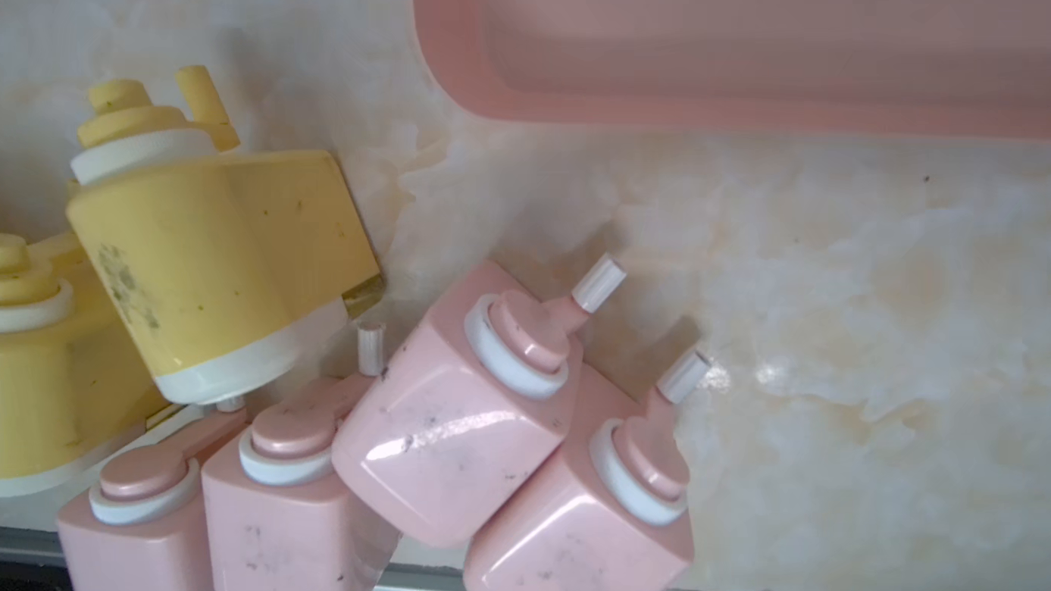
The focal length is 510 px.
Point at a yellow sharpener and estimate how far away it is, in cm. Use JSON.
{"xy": [225, 242], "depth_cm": 14.6}
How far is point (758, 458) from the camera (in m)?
0.223
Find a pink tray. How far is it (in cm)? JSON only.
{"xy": [973, 22], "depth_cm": 15.9}
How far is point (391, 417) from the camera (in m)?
0.149
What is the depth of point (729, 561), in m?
0.244
